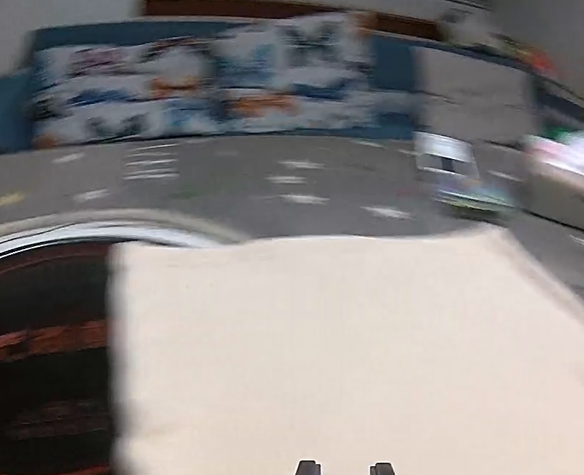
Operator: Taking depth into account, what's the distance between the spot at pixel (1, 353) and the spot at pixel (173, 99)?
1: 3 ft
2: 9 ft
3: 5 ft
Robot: 3
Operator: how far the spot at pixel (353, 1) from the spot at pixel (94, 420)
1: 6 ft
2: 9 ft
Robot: 2
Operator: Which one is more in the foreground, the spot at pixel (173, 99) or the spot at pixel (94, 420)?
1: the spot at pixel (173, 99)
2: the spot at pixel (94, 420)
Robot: 2
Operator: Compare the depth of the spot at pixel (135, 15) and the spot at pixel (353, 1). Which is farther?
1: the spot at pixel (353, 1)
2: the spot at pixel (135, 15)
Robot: 1
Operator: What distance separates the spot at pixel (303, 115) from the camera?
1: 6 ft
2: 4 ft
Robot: 1
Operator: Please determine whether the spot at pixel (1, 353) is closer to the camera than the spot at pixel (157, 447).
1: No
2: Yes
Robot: 1
